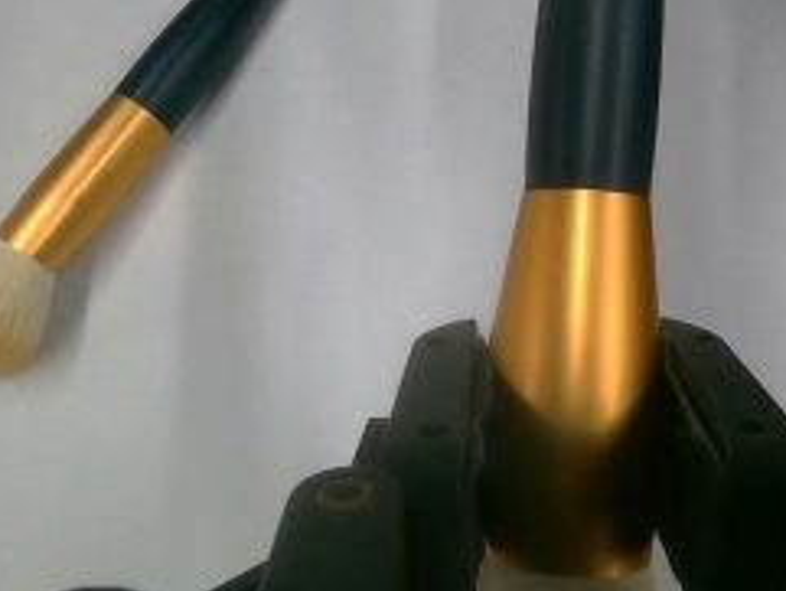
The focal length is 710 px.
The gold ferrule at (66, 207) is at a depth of 0.168 m.
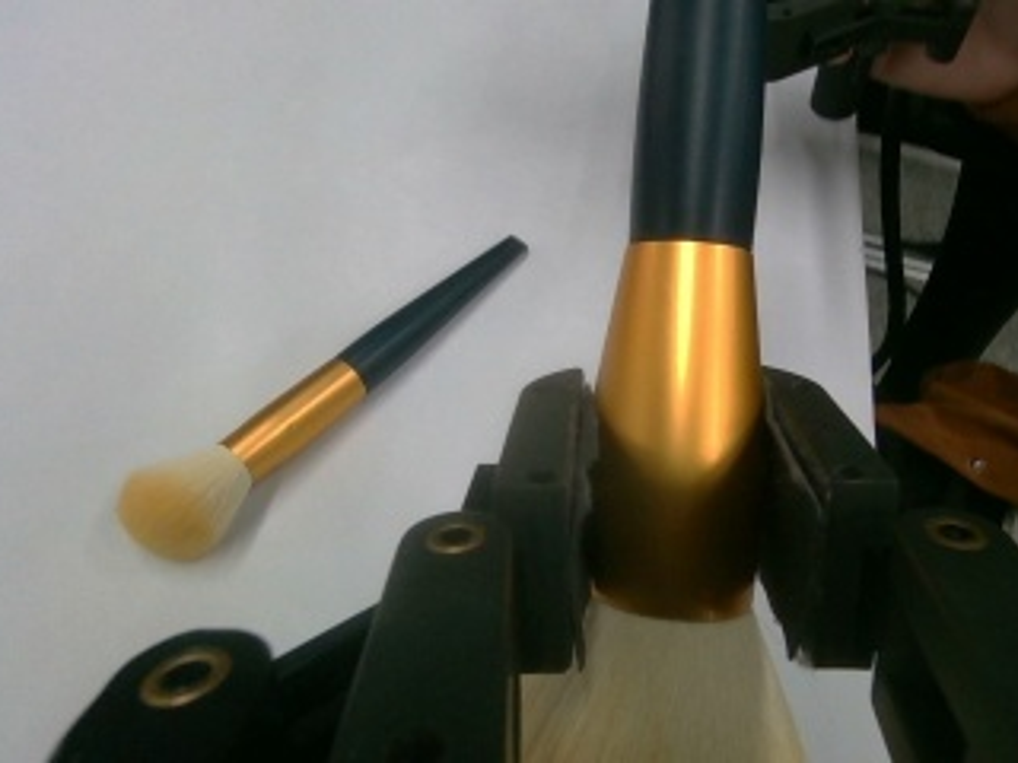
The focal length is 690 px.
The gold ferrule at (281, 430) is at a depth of 0.214 m.
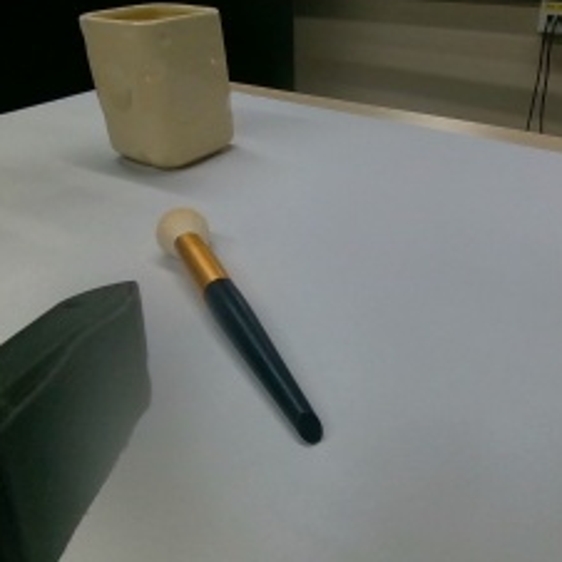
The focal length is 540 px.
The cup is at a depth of 0.368 m.
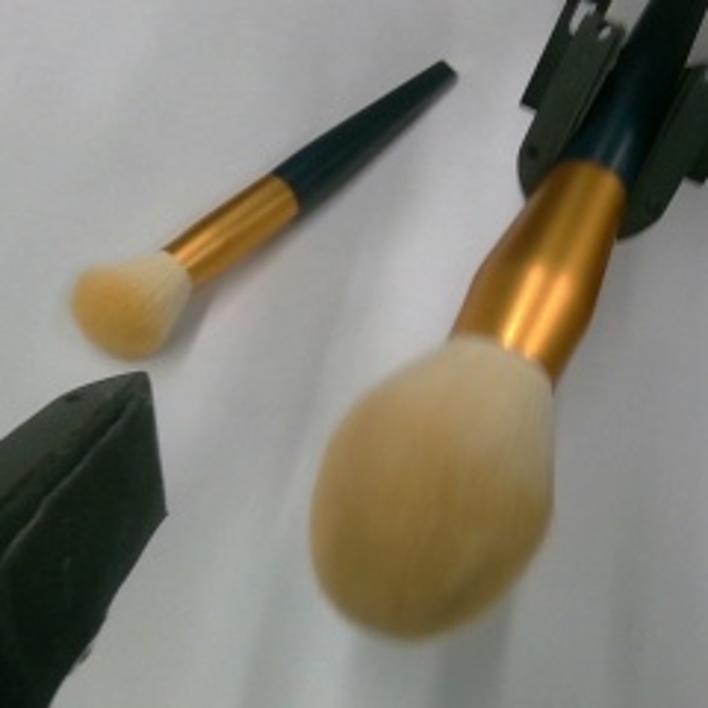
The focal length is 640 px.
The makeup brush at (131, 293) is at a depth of 0.184 m.
